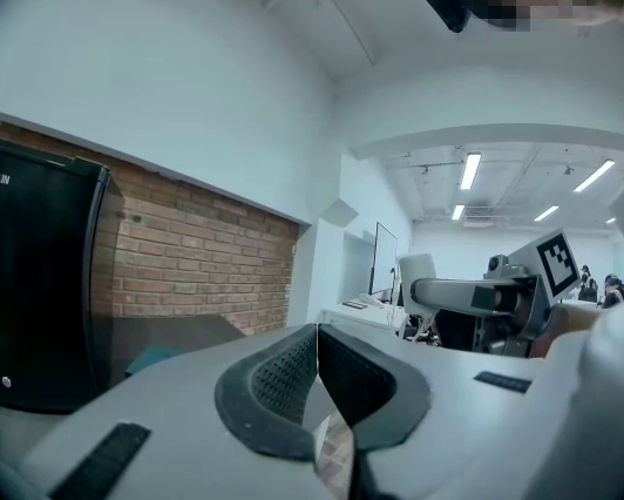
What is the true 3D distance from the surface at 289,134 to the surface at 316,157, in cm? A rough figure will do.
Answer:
That's roughly 33 cm.
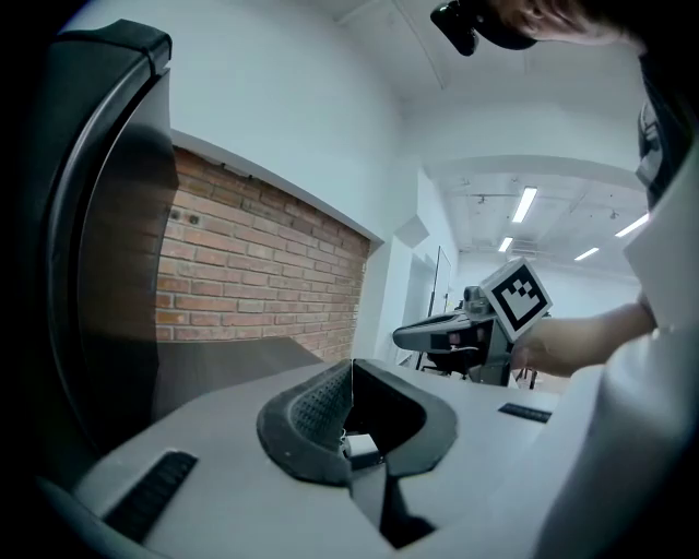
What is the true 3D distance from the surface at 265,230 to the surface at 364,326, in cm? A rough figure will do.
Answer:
That's roughly 90 cm.
